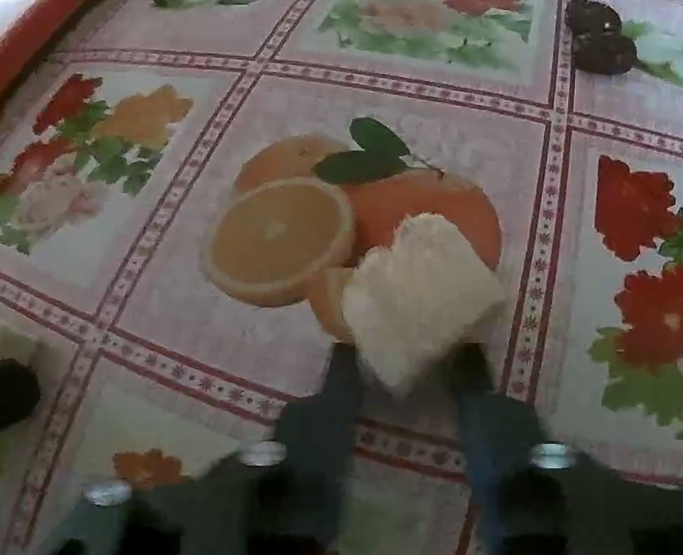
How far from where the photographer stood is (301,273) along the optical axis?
148 millimetres

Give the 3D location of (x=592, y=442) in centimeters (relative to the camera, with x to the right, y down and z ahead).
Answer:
(6.2, 4.4, 11.4)

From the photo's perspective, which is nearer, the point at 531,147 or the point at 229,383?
the point at 229,383

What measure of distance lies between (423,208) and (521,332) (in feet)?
0.161

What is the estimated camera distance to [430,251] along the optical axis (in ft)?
0.377

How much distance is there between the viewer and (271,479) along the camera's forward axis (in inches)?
3.07

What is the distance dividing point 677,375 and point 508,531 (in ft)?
0.276

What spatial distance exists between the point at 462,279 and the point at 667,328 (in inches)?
2.65

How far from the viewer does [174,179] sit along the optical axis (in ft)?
0.566

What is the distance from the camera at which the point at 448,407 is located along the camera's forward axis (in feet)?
0.409

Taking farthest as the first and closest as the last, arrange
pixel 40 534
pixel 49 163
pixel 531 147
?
1. pixel 49 163
2. pixel 531 147
3. pixel 40 534

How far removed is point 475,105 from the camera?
171mm

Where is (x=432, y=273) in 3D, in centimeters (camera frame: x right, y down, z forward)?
(2.0, -0.1, 11.4)

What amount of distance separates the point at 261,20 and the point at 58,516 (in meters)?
0.214

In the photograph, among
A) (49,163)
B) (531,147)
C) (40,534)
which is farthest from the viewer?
(49,163)

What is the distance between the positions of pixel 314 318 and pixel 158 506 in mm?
77

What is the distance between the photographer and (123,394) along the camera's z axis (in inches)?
5.37

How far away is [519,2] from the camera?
0.662 ft

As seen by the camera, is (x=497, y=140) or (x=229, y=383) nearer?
(x=229, y=383)

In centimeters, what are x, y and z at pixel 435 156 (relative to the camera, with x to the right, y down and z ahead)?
(3.1, -4.0, 16.3)

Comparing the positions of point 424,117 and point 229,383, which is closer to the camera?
point 229,383

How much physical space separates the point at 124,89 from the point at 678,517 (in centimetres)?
23.9

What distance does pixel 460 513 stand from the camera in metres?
0.112
